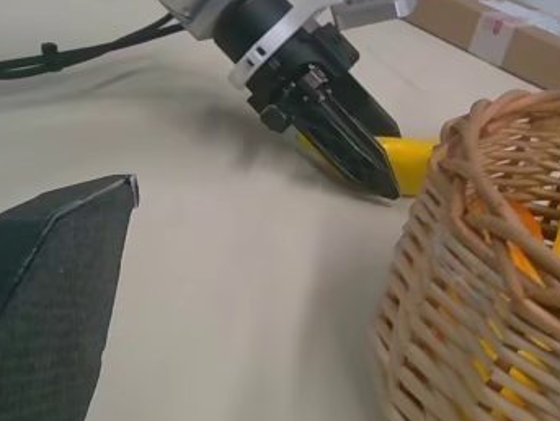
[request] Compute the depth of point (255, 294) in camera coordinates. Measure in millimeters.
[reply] Approximately 284 millimeters.
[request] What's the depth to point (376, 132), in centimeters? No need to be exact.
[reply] Its depth is about 37 centimeters.
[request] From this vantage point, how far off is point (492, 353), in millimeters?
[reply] Somewhere near 172 millimeters.
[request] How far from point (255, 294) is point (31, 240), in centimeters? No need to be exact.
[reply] It's about 22 centimeters.
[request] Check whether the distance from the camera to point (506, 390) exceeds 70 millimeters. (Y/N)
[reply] Y
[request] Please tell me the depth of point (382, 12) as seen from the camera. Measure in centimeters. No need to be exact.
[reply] The camera is 35 centimeters from point (382, 12).
